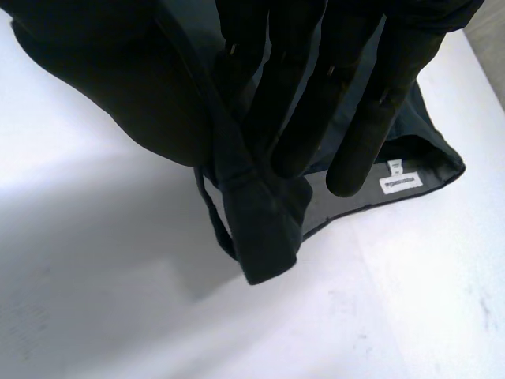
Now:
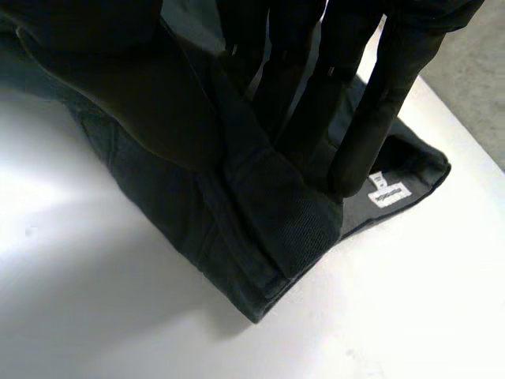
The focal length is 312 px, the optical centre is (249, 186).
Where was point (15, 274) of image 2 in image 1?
[101, 186]
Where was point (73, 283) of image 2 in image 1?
[138, 199]
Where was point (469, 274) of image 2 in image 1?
[458, 259]
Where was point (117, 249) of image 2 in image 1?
[170, 181]
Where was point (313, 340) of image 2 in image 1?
[304, 278]
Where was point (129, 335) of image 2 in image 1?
[172, 243]
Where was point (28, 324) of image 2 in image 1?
[108, 221]
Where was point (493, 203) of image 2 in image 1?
out of view
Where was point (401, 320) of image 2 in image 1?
[381, 281]
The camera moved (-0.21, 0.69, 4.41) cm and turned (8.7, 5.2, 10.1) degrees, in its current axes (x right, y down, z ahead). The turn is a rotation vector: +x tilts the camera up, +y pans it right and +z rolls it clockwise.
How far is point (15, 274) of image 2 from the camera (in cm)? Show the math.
Same point in image 1: (101, 186)
Lens distortion: small
Corrected for the turn = (101, 186) rotated by (-8.7, -5.2, -10.1) degrees = (68, 265)
Shift in x = 68 − 15 = 53 px
Pixels from centre = 68 − 249 = -181 px
Depth = (focal length × move right − pixels from centre × move ahead) ÷ shift = (312 × (-0.21) − (-181) × 4.41) ÷ 53 = (-65.52 − (-798.21)) ÷ 53 = 732.69 ÷ 53 = 13.8 cm
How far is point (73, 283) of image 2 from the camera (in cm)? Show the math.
Same point in image 1: (138, 199)
Lens distortion: small
Corrected for the turn = (138, 199) rotated by (-8.7, -5.2, -10.1) degrees = (111, 272)
Shift in x = 111 − 73 = 38 px
Pixels from centre = 111 − 249 = -138 px
Depth = (focal length × move right − pixels from centre × move ahead) ÷ shift = (312 × (-0.21) − (-138) × 4.41) ÷ 38 = (-65.52 − (-608.58)) ÷ 38 = 543.06 ÷ 38 = 14.3 cm
